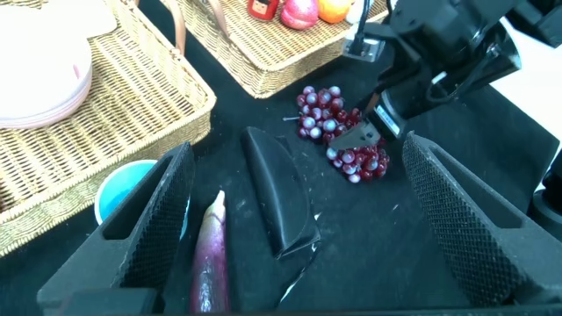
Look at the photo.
What's the span of the case along its longest direction (mm)? Answer in JSON.
Answer: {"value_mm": 165}
In this image, is the case narrower than 100 mm? Answer in JSON.
Answer: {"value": true}
What is the distance between the camera and the case (mm)? Answer in JSON.
Answer: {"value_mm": 361}
